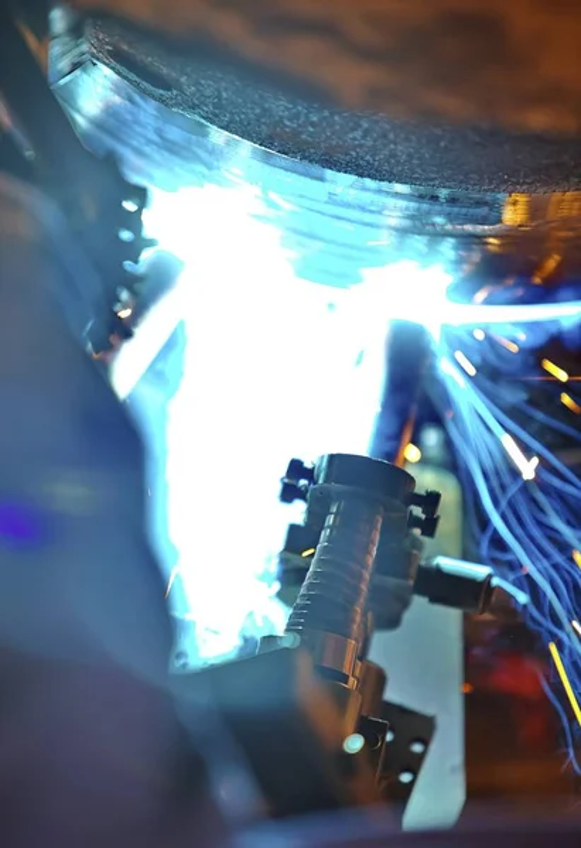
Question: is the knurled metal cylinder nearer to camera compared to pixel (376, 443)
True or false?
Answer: true

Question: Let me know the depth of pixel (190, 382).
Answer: 777 mm

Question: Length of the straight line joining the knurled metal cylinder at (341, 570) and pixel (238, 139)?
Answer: 235 mm

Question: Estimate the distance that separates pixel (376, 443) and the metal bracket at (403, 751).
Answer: 172 mm

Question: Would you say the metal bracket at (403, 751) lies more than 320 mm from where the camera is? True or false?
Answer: true

